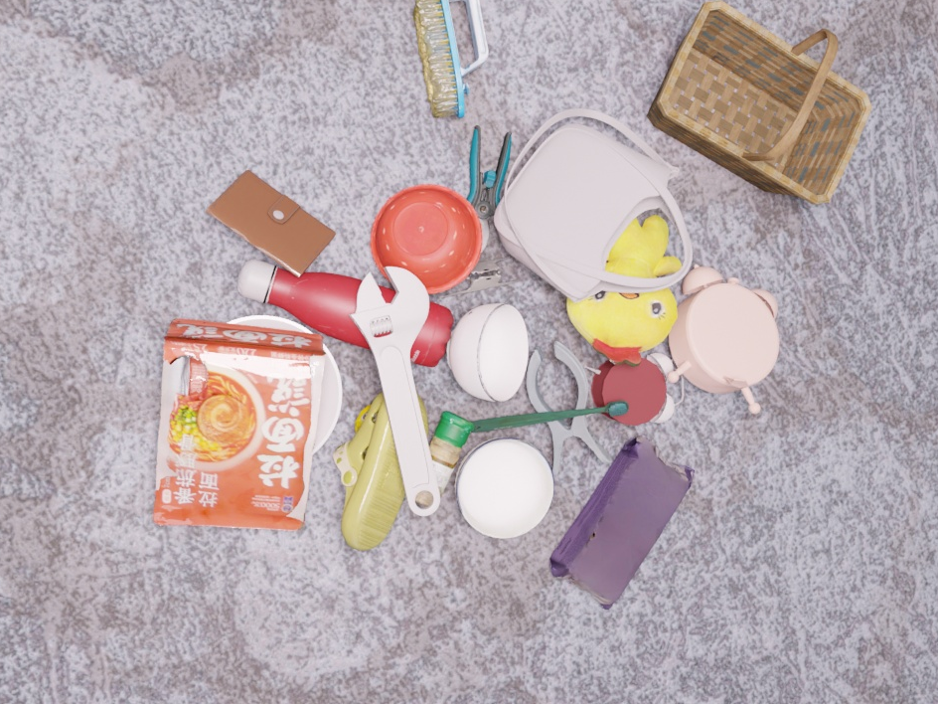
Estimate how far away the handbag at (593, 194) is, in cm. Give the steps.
Edges: (493, 222), (685, 222)
Physical size across the line of sight ≈ 21.7 cm
Apparent size = 685 - 493 = 192 px
Focal length ≈ 910 px
Distance = focal length × physical size / apparent size = 910 × 21.7 / 192 = 102.8 cm
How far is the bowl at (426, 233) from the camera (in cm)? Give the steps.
Edges: (370, 239), (483, 239)
Physical size across the line of sight ≈ 12.7 cm
Apparent size = 483 - 370 = 113 px
Distance = focal length × physical size / apparent size = 910 × 12.7 / 113 = 102.3 cm
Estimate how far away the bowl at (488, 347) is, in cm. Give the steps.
Edges: (489, 303), (489, 401)
Physical size across the line of sight ≈ 11.3 cm
Apparent size = 401 - 303 = 98 px
Distance = focal length × physical size / apparent size = 910 × 11.3 / 98 = 104.9 cm
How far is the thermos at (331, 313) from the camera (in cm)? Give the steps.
Edges: (238, 273), (448, 340)
Physical size across the line of sight ≈ 24.6 cm
Apparent size = √((448 - 238)² + (340 - 273)²) = 220 px
Distance = focal length × physical size / apparent size = 910 × 24.6 / 220 = 101.8 cm
